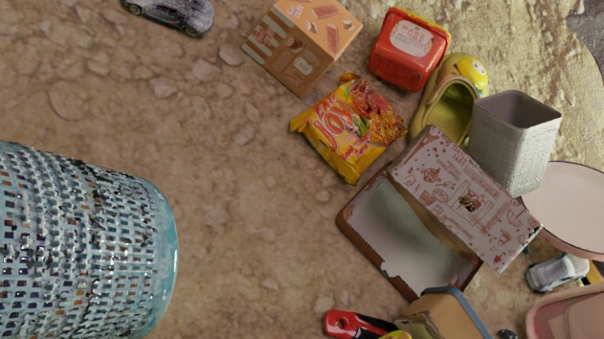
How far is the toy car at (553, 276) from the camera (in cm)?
117.0
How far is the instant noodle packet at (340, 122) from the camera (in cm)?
106.7
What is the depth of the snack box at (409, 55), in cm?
113.9
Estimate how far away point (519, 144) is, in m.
1.099
